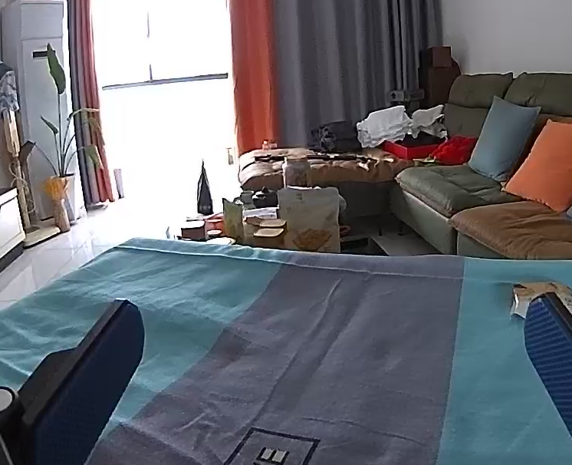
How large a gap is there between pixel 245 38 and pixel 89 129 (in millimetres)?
1332

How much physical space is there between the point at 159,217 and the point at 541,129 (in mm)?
2358

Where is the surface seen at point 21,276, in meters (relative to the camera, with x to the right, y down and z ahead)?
(-1.400, 0.268, 2.215)

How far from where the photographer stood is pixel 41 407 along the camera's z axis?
71 mm

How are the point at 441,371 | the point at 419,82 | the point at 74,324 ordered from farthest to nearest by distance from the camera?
the point at 419,82 → the point at 74,324 → the point at 441,371

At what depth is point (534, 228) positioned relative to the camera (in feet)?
4.434

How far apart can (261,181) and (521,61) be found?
5.017 feet

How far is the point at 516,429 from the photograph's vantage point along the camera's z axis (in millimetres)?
214

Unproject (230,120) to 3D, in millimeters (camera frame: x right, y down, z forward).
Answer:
(-431, -846, 3518)

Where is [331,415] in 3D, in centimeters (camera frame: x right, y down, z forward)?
(2.3, 10.2, 24.9)

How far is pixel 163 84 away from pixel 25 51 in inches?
44.41

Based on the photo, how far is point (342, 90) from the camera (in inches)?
130.68

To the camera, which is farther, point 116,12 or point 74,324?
point 116,12

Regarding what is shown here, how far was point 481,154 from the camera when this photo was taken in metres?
1.999

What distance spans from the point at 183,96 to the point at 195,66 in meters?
0.248

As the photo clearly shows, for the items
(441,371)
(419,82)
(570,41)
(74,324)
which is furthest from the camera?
(419,82)

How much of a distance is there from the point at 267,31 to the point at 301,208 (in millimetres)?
2431

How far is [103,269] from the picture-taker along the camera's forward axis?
1.467 feet

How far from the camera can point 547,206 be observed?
4.968 ft

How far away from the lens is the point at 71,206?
304.2cm

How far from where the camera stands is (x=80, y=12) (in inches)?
117.21

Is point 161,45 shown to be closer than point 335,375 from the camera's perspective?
No

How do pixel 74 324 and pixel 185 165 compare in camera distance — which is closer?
pixel 74 324
